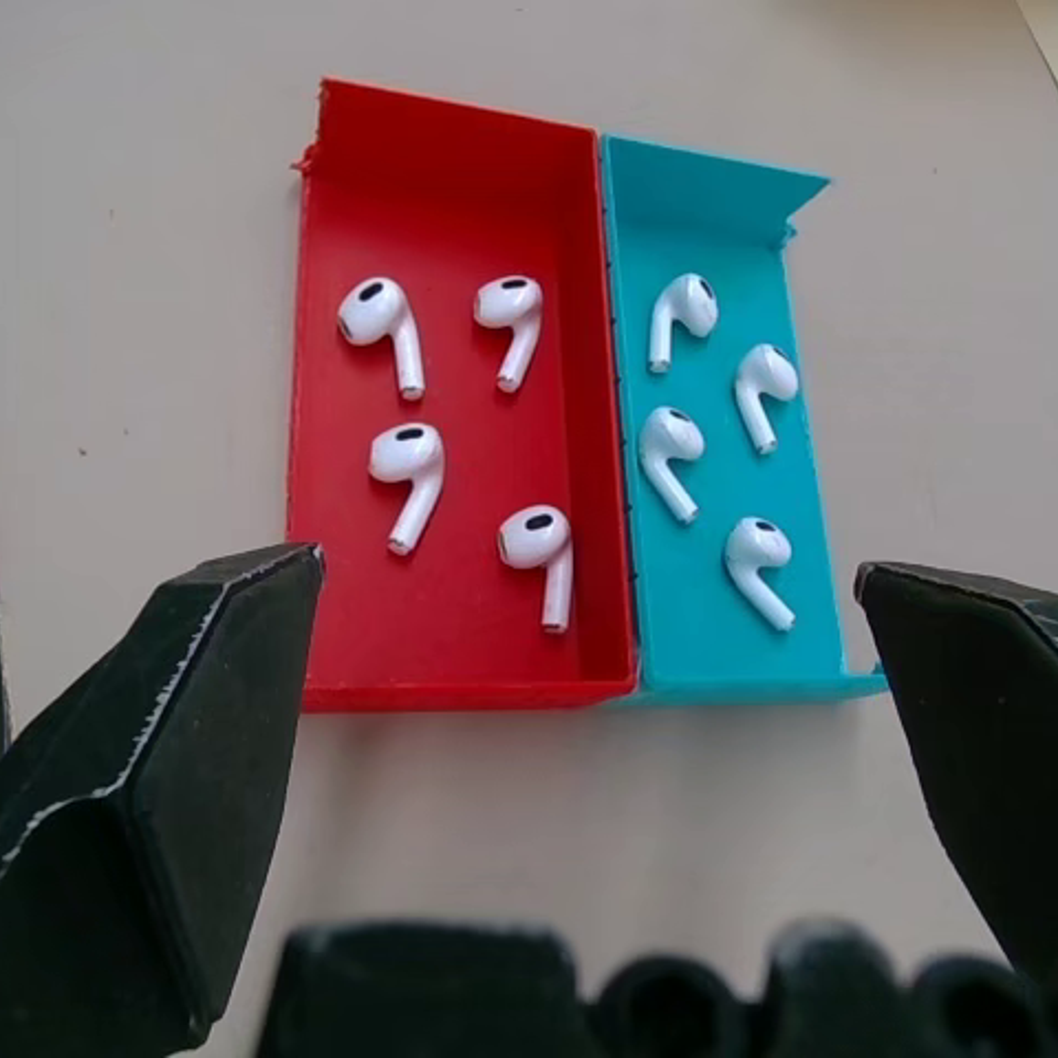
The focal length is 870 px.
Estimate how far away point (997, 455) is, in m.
0.281
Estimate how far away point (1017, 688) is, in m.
0.074
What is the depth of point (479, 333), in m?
0.235
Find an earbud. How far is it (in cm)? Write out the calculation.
Location: (375, 314)
Edges: (352, 290), (422, 363)
Span in the image = √((422 - 352)² + (363 - 290)²) = 101 px
Physical span ≈ 2.5 cm
Distance = focal length · physical span / span in the image = 870 · 2.5 / 101 = 21.5 cm
